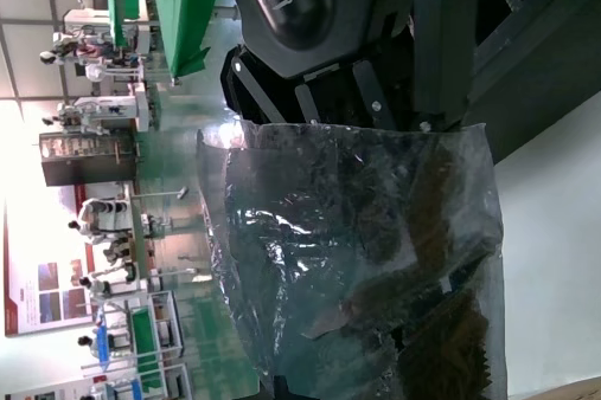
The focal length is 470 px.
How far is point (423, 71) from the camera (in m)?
0.169
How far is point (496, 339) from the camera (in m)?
0.179
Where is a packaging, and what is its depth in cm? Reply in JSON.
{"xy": [357, 236], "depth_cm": 16.4}
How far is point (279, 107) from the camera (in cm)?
22.5
